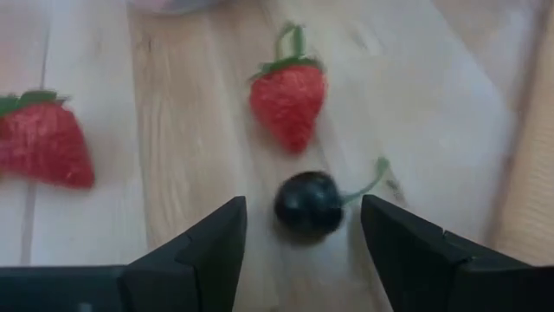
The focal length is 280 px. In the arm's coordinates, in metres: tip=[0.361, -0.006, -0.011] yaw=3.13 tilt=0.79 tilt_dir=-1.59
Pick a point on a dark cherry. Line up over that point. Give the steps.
Dark cherry: pixel (307, 206)
Spot straight below the gripper: (305, 204)
Gap right in the picture ≈ -0.001 m
Gap up in the picture ≈ -0.004 m
Picture right, in the arm's axes = (cos(yaw), sin(yaw)) = (cos(3.13), sin(3.13)) = (-1.000, 0.012)
Picture up, in the arm's axes = (-sin(yaw), cos(yaw)) = (-0.012, -1.000)
Move = gap right × picture right + gap up × picture up = -0.001 × (-1.000, 0.012) + (-0.004) × (-0.012, -1.000) = (0.001, 0.004) m
Target = tip + move = (0.361, -0.006) + (0.001, 0.004) = (0.362, -0.002) m
Length of the move = √(0.001² + 0.004²) = 0.004 m
Lined up before moving (within 0.02 m)? 0.004 < 0.02, so yes
